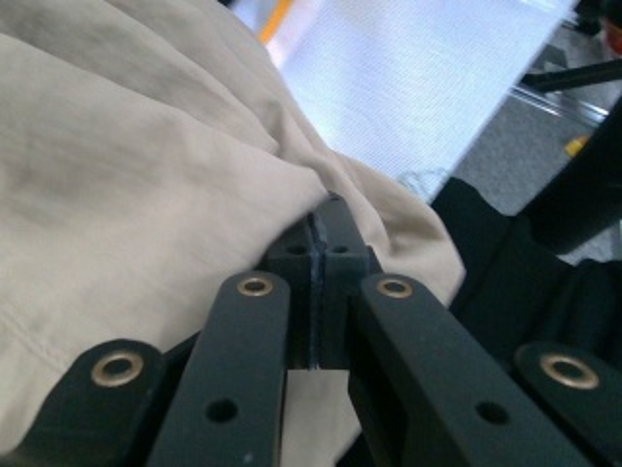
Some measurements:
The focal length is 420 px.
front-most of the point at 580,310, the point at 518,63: the point at 518,63
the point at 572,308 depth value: 26.0 cm
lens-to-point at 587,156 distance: 33.7 cm
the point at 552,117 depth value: 111.9 cm
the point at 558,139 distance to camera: 110.4 cm
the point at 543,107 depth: 111.8 cm
